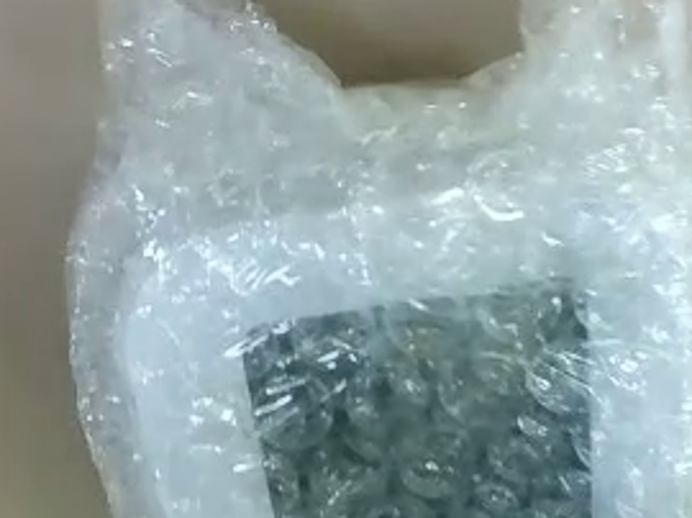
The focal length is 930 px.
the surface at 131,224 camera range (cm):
10.1
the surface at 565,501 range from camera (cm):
11.4
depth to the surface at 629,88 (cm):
9.9
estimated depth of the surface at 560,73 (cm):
10.1
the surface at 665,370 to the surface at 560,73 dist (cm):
3.9
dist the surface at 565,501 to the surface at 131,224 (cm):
6.4
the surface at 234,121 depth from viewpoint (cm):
10.1
